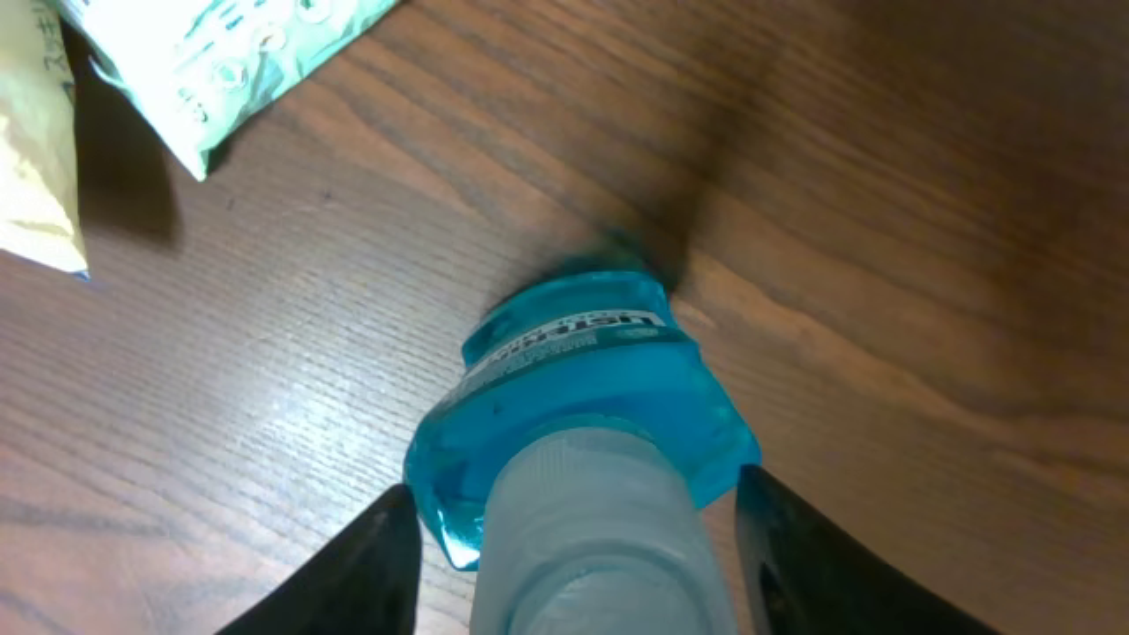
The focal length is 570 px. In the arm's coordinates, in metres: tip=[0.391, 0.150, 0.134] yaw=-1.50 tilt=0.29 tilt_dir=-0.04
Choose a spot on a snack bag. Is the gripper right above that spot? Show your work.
Snack bag: pixel (41, 237)
Going straight down, the gripper lands at: (557, 524)
Offset right in the picture ~ -0.166 m
Offset up in the picture ~ 0.046 m
Picture right, in the arm's axes = (cos(yaw), sin(yaw)) = (cos(-1.50), sin(-1.50)) = (0.071, -0.997)
Picture up, in the arm's axes = (-sin(yaw), cos(yaw)) = (0.997, 0.071)
Move = offset right * picture right + offset up * picture up = -0.166 * (0.071, -0.997) + 0.046 * (0.997, 0.071) = (0.034, 0.169) m
Goal = tip + move = (0.391, 0.150) + (0.034, 0.169) = (0.425, 0.319) m
Distance to move = sqrt(0.034**2 + 0.169**2) = 0.172 m
Lined up (within 0.02 m)? 0.172 >= 0.02, so no
